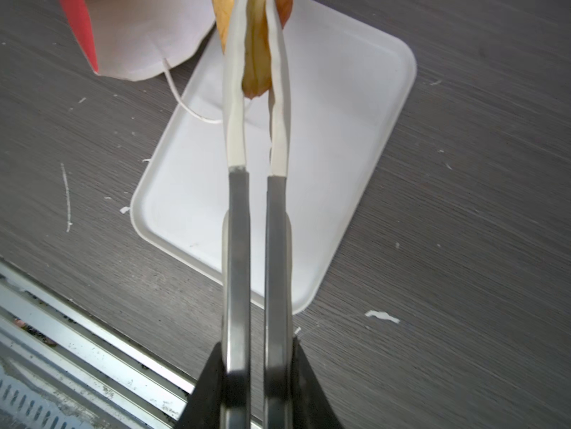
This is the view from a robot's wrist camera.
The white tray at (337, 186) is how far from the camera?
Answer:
0.271 metres
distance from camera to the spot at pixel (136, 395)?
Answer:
0.242 metres
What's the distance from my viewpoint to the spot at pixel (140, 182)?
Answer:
0.251 metres
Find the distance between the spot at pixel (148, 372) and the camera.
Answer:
0.246 metres
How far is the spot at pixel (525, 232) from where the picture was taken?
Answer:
0.282 metres
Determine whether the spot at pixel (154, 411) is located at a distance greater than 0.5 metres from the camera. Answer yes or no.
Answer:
no
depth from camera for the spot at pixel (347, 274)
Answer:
0.267 metres
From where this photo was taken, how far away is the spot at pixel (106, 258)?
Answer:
0.253 metres
